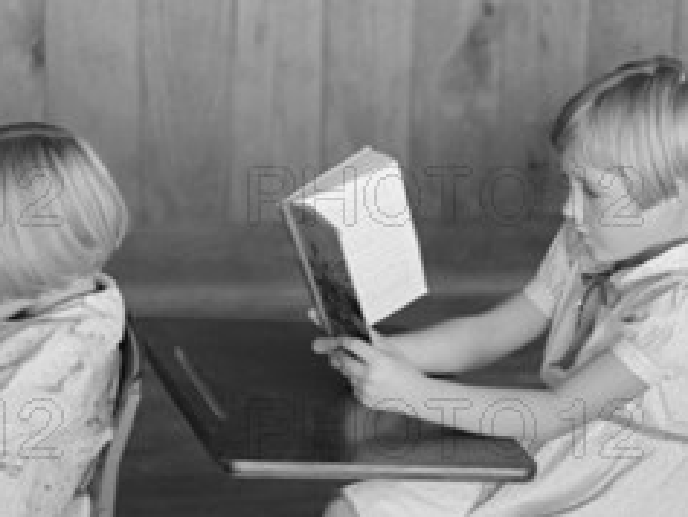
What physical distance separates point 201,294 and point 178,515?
3.30ft

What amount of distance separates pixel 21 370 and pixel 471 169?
2.69 metres

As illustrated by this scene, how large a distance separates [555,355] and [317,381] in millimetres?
370

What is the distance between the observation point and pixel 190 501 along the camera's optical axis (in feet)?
15.3

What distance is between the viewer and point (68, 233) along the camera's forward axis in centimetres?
307

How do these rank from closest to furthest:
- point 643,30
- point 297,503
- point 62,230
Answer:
point 62,230
point 297,503
point 643,30

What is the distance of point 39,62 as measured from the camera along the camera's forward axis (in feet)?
17.4

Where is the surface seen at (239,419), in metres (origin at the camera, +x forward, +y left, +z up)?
(3.10, 0.13, -0.20)

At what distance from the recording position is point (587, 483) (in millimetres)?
3300

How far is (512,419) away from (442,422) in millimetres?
86

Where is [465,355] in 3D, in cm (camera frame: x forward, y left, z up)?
(353, -17, -14)

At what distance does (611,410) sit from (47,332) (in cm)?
72

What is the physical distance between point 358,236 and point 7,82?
2.40 m

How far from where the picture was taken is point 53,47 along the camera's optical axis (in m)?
5.32

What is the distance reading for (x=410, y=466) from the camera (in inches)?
117

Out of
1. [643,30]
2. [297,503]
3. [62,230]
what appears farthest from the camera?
[643,30]

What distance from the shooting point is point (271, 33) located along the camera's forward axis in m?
5.41

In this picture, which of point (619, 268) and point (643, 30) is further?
point (643, 30)

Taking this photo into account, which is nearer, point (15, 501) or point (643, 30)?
point (15, 501)

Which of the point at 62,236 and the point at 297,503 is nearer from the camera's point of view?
the point at 62,236

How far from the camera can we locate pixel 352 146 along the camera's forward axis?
550 cm

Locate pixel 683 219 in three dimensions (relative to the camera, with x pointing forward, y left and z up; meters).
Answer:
(3.35, -0.45, 0.05)

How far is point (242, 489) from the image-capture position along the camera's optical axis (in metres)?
4.73
